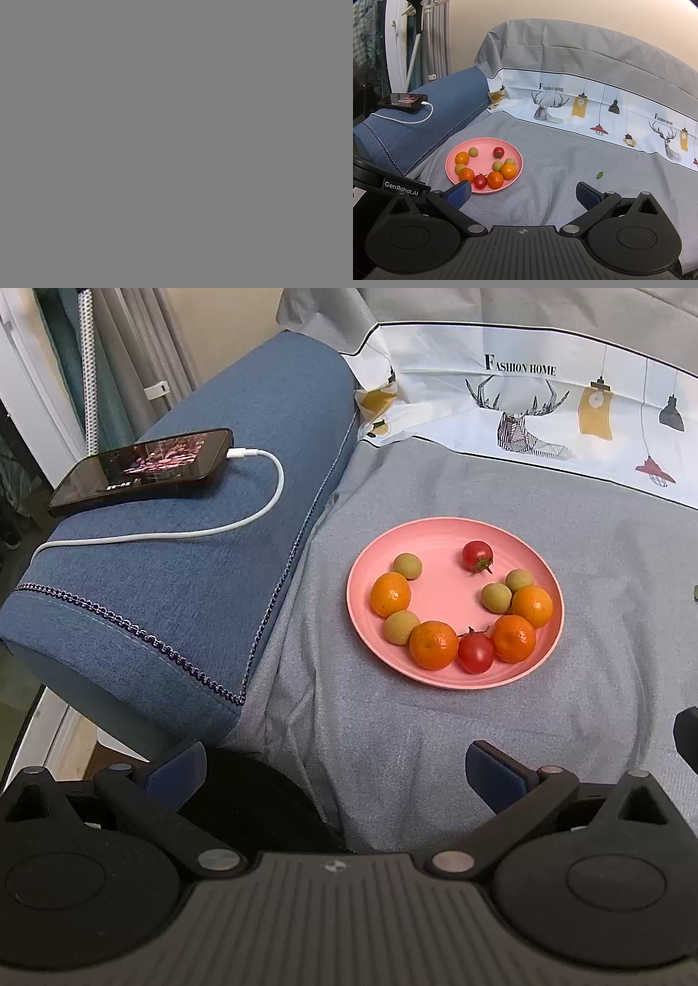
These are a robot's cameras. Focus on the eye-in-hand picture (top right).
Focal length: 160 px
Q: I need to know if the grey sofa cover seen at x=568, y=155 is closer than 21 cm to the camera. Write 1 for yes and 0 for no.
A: 0
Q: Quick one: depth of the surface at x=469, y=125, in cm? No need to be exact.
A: Roughly 53 cm.
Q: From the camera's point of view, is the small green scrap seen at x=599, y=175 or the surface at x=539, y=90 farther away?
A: The surface at x=539, y=90, by depth.
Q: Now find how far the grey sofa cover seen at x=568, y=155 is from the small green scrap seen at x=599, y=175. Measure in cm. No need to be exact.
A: Approximately 11 cm.
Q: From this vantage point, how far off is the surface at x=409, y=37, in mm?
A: Its depth is about 590 mm.
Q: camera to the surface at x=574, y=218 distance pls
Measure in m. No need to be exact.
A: 0.30 m from the camera.
